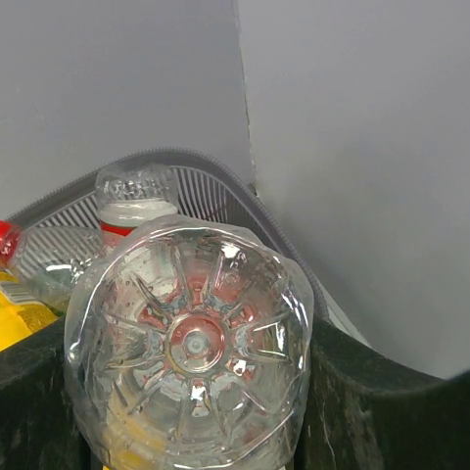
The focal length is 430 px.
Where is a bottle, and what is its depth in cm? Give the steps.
Pixel: (188, 332)
Endpoints: (65, 342), (308, 342)
Apparent span = 308 - 65 = 243 px
Actual span ≈ 5.3 cm
Distance from the camera = focal length · actual span / apparent span = 430 · 5.3 / 243 = 9.4 cm
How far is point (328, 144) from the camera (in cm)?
41.3
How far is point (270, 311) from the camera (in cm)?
9.3
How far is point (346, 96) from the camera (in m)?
0.34
